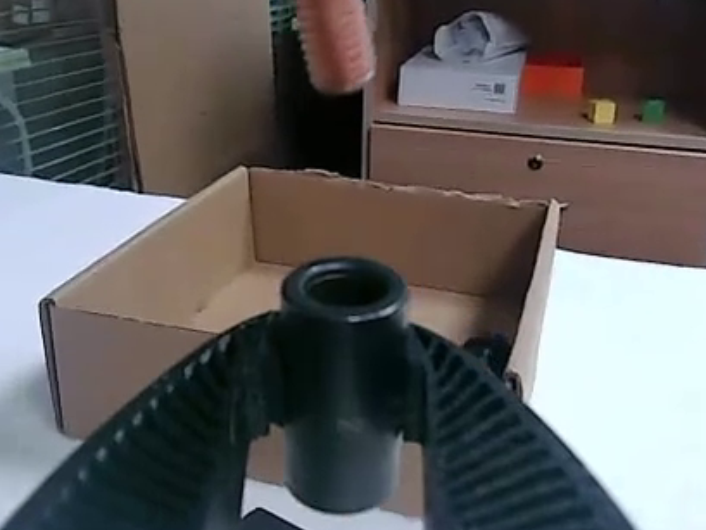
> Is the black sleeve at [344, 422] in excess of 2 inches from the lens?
yep
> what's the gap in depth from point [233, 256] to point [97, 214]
Just about 3.6 inches.
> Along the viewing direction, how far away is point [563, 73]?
Estimated at 50.3 inches.
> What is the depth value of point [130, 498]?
Roughly 3.6 inches.
